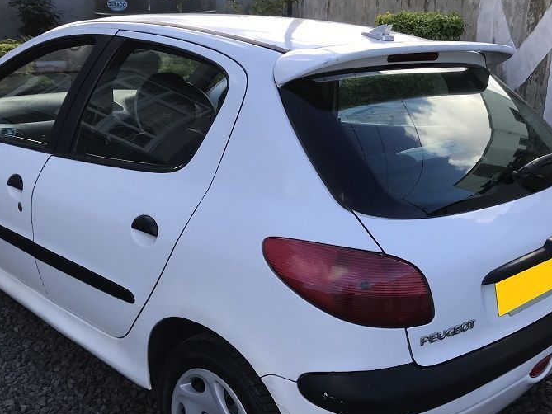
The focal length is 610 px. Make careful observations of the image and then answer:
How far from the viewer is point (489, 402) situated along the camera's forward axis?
5.82 ft

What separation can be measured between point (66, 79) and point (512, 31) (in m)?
3.83

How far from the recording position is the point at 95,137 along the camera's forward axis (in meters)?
2.44

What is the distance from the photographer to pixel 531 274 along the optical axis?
6.02 ft

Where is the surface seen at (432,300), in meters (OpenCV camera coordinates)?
(0.41, 0.25, 1.60)

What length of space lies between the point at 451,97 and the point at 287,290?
0.95 metres

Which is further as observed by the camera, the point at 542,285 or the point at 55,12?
the point at 55,12

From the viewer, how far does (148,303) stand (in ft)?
6.72

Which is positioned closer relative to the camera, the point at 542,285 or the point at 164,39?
the point at 542,285

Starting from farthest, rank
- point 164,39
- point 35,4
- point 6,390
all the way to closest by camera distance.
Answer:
1. point 35,4
2. point 6,390
3. point 164,39

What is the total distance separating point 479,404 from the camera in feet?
5.69

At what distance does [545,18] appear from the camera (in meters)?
4.59

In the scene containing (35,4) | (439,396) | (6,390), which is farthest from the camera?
(35,4)

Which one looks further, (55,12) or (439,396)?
(55,12)

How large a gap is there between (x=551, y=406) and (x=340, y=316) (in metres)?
1.57

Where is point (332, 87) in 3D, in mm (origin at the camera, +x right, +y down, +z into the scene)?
(169, -361, 1853)

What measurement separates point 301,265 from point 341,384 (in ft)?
1.06

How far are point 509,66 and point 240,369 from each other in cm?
416

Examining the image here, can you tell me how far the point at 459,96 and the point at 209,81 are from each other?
33.9 inches

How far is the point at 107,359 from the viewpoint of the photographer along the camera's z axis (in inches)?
91.3

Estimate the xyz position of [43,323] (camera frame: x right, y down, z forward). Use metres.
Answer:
(-1.25, 0.63, 3.25)

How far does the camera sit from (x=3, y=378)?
2.78 m

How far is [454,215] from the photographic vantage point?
1.73m
